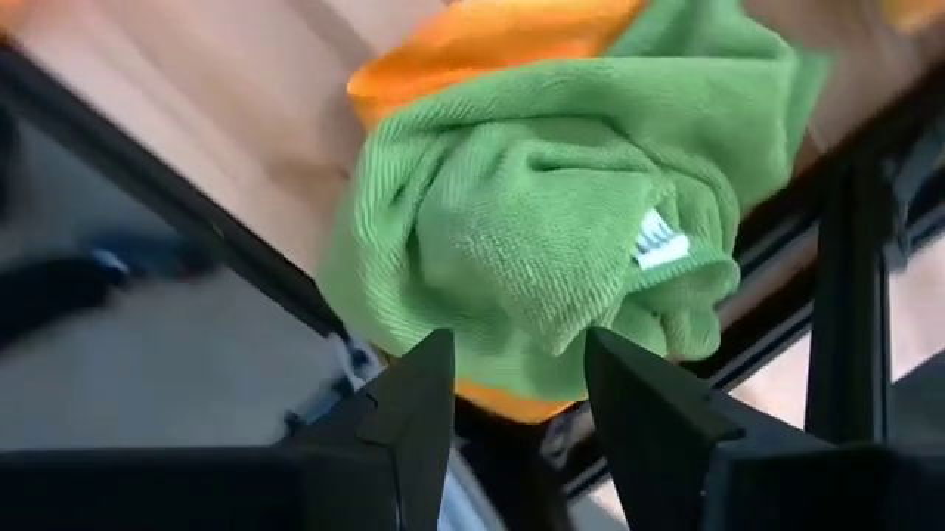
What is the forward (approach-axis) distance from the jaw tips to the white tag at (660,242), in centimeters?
about 6.9 cm
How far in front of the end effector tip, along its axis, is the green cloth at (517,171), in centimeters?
about 6.8 cm
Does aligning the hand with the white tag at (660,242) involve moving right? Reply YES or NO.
YES
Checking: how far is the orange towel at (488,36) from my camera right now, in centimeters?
about 18.1 cm
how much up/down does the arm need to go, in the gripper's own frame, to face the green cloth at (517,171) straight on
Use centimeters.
up: 2.9 cm
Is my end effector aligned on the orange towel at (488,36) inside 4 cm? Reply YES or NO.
NO
